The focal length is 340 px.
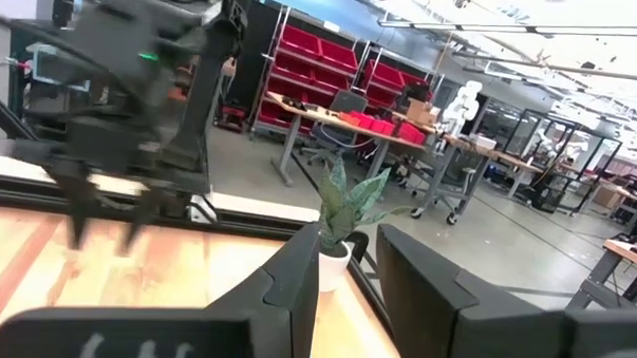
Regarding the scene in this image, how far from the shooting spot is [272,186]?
10.582 ft

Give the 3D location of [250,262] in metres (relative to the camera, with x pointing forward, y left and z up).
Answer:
(0.626, 0.125, -0.153)

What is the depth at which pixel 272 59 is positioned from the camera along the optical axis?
409.4 centimetres

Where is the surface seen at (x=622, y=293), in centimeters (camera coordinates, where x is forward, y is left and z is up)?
(217.2, -192.5, -72.3)

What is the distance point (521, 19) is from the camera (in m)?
4.593

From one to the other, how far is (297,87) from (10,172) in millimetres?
3831

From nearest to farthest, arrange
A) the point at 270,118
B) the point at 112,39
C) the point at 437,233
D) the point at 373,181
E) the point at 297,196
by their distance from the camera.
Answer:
the point at 112,39
the point at 373,181
the point at 297,196
the point at 437,233
the point at 270,118

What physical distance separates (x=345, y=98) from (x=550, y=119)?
12.348 feet

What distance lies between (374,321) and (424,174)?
373.5 centimetres

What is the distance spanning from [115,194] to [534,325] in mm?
722

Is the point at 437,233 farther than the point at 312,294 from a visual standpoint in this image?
Yes

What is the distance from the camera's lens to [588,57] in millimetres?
5003

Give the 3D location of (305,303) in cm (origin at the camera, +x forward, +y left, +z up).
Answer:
(7.2, 0.3, -2.6)

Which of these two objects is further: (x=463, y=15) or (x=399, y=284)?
(x=463, y=15)

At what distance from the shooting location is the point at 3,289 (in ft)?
1.324

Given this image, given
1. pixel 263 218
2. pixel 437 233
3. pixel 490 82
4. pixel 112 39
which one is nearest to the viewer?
pixel 112 39

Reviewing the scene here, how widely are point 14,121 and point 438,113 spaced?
12.499 ft

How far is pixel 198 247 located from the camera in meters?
0.611

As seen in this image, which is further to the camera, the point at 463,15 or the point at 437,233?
the point at 463,15

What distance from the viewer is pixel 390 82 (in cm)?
476.8

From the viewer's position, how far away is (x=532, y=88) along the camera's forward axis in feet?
17.950

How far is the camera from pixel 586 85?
17.387 feet

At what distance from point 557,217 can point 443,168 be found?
340.6 cm
